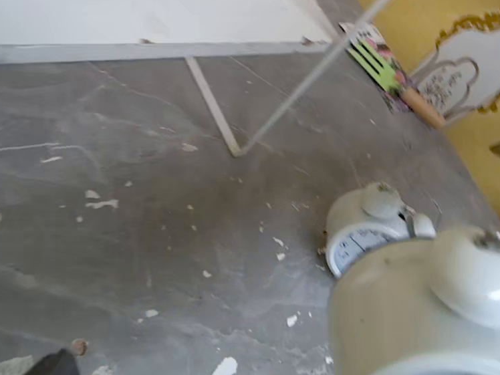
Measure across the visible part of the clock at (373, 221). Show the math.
Real size ≈ 7.8 cm
Edge pixels: (326, 242), (408, 206)
Size in the image = √((408 − 326)² + (242 − 206)²) = 90 px
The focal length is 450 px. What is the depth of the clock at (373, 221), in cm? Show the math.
Distance = focal length × real size / size in the image = 450 × 7.8 / 90 = 39.0 cm
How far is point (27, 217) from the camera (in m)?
0.31
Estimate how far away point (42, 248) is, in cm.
30.1
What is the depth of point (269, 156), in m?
0.48
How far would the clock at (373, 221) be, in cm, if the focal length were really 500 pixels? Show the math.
Distance = focal length × real size / size in the image = 500 × 7.8 / 90 = 43.3 cm
